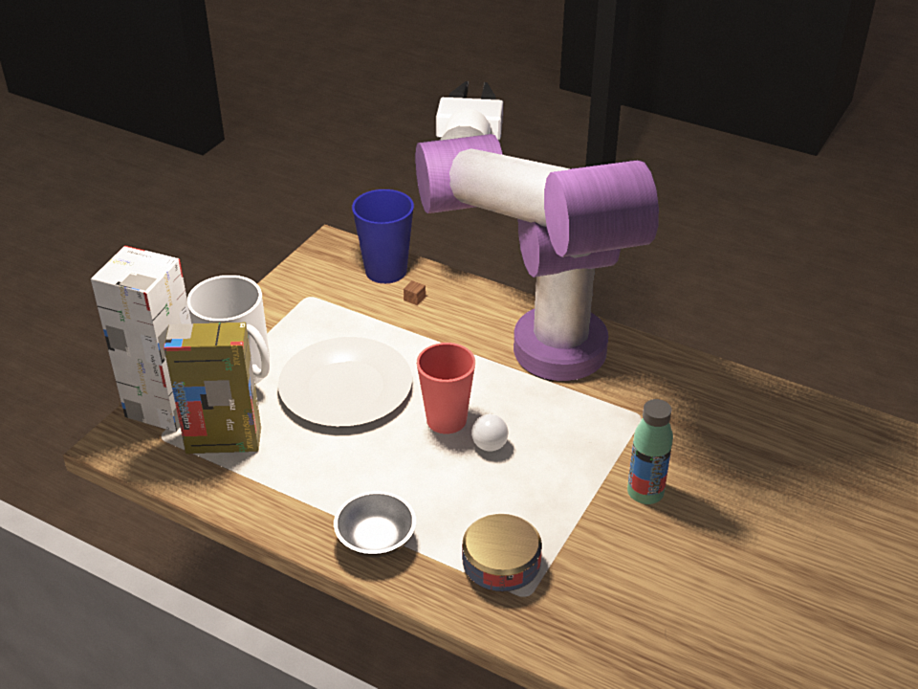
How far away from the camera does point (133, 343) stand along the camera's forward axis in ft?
4.515

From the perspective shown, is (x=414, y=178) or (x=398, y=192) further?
(x=414, y=178)

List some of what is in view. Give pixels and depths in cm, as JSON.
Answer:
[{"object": "block", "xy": [414, 293], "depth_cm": 162.7}, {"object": "bowl", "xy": [375, 523], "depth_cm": 133.5}]

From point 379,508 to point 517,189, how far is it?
1.303ft

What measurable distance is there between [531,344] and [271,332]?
0.349m

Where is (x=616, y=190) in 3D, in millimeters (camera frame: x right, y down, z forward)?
(166, -162, 1269)

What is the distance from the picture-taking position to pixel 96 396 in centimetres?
259.0

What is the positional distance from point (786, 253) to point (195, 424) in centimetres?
197.7

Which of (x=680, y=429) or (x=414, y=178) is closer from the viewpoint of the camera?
(x=680, y=429)

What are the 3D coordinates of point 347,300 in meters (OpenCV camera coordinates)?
(-0.153, -0.061, 1.649)

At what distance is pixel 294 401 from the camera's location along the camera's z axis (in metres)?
1.475

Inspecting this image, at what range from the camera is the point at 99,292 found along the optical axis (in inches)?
52.86

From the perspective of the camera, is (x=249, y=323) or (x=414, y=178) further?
(x=414, y=178)

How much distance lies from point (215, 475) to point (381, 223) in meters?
0.411

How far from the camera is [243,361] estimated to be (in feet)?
4.377

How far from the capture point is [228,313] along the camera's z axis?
1538 mm

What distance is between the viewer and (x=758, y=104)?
333.3cm

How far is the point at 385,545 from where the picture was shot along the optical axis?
4.302 ft
